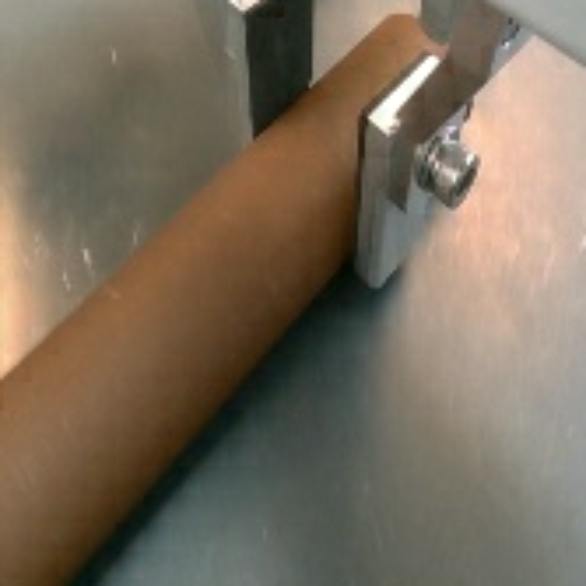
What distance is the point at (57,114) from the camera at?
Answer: About 6.9 inches.
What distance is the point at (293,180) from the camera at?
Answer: About 5.3 inches.
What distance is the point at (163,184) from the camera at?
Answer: About 6.4 inches.
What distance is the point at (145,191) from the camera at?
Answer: About 6.3 inches.
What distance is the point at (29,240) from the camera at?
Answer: About 6.0 inches.
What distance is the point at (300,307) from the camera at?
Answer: About 5.4 inches.
